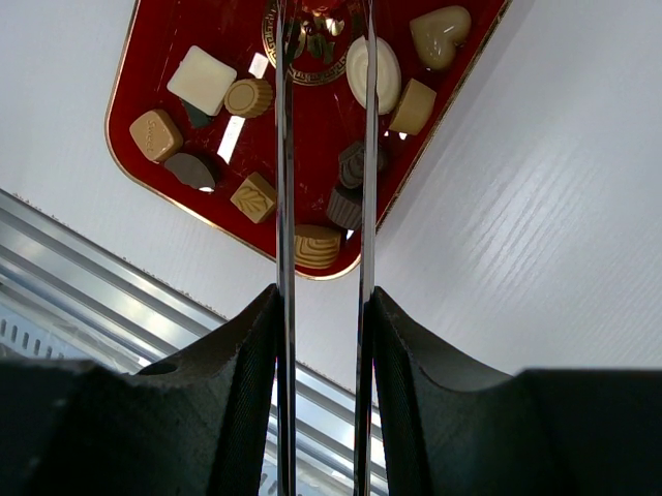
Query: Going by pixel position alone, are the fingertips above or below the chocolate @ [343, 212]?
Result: below
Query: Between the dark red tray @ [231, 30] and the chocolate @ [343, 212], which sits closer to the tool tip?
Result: chocolate
